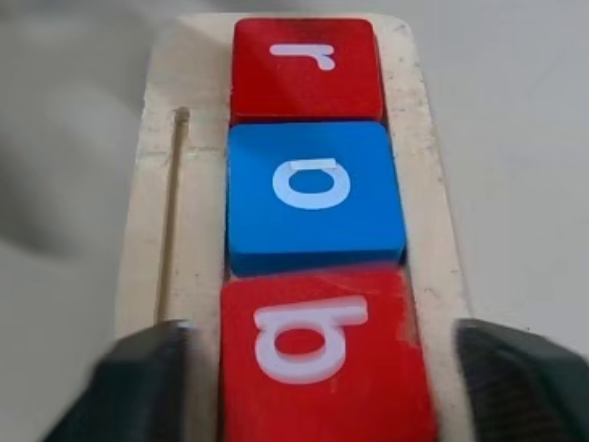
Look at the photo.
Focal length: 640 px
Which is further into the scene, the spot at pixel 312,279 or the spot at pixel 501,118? The spot at pixel 501,118.
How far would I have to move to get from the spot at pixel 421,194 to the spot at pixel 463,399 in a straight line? 4.1 centimeters.
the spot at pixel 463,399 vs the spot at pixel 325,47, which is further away The spot at pixel 325,47.
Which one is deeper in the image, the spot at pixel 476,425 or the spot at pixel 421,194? The spot at pixel 421,194.
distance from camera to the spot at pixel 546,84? 15.9 centimeters.
